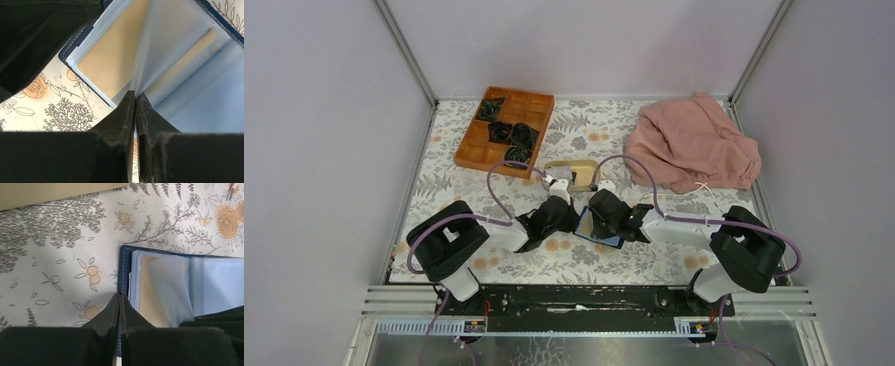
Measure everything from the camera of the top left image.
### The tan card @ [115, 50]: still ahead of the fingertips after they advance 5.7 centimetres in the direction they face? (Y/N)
N.

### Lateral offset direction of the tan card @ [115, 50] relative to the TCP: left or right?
left

